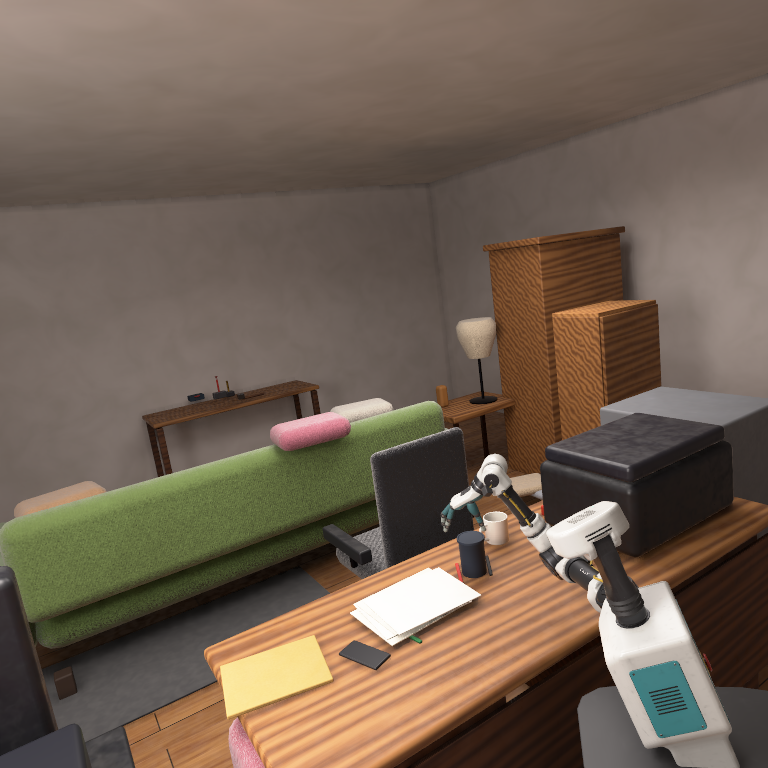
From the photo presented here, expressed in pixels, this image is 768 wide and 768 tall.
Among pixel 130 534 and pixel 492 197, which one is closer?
pixel 130 534

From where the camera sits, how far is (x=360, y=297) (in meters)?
6.677

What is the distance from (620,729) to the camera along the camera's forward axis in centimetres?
128.6

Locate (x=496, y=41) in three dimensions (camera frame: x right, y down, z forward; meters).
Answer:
(0.489, -1.488, 2.576)

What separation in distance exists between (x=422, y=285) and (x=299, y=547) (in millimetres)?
4352

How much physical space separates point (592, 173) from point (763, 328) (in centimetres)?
190.7

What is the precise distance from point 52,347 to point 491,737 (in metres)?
4.960

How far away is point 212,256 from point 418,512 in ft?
13.703

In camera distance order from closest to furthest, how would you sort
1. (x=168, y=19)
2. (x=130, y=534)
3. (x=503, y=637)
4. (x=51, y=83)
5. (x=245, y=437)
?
(x=503, y=637) → (x=168, y=19) → (x=51, y=83) → (x=130, y=534) → (x=245, y=437)

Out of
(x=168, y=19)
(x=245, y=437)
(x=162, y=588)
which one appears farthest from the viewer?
(x=245, y=437)

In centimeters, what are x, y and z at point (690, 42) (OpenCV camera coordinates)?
(153.4, -170.9, 296.9)

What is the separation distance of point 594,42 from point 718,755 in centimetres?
284.3

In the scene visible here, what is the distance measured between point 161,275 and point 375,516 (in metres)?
3.315

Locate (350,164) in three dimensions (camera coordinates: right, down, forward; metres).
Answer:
(-0.287, -1.882, 5.086)

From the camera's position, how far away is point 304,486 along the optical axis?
326.1 cm

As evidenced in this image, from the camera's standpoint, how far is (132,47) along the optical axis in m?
2.128

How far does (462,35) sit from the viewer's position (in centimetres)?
245.1

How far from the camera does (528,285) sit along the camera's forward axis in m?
4.394

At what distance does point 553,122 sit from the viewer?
448.5 centimetres

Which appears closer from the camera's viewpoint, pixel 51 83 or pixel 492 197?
pixel 51 83

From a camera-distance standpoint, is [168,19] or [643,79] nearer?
[168,19]

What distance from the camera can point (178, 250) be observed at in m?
5.605

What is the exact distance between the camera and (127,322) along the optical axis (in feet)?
17.825
